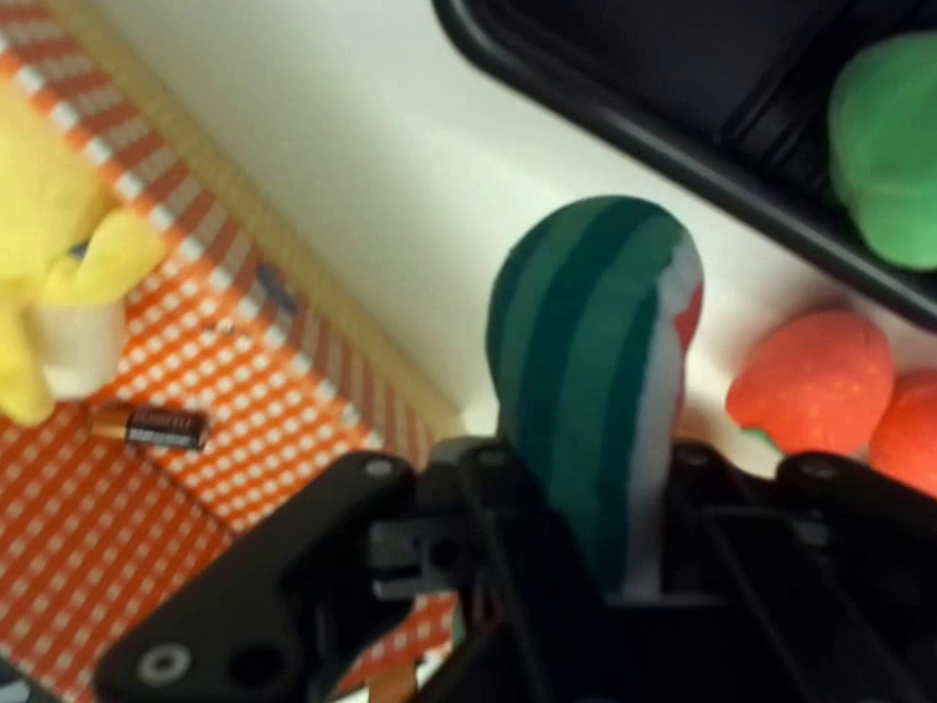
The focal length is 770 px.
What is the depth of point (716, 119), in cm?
25.8
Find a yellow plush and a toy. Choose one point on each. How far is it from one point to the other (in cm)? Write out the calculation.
Yellow plush: pixel (49, 253), depth ≈ 24.7 cm
Toy: pixel (807, 395), depth ≈ 26.3 cm
Difference across the image ≈ 25.5 cm
Depth difference = 26.3 − 24.7 = 1.6 cm
Total distance = √(difference across the image² + depth difference²) = √(25.5² + 1.6²) = 25.6 cm
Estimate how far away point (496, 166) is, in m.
0.278
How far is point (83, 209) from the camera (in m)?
0.245
